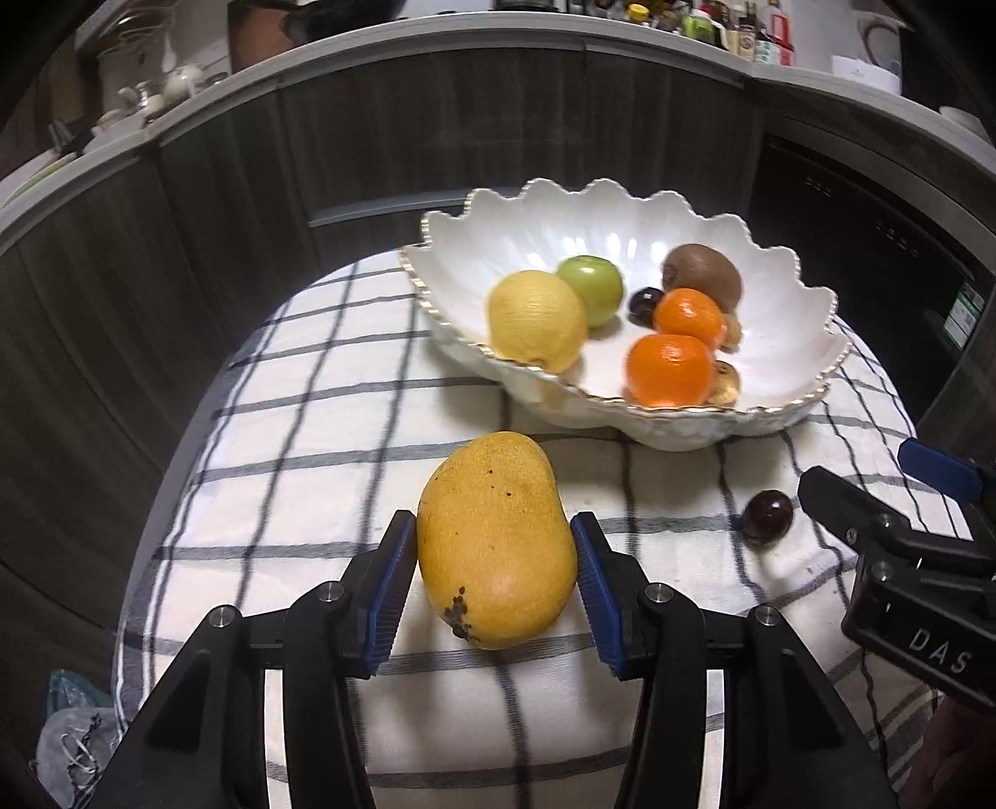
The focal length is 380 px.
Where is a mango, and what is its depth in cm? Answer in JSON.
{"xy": [496, 543], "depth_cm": 9.8}
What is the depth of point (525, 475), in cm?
11.9
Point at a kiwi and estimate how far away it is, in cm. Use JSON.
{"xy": [700, 268], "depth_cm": 22.0}
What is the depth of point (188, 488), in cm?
17.7
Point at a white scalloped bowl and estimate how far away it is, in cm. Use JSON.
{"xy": [793, 346], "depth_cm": 19.1}
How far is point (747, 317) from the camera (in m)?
0.240
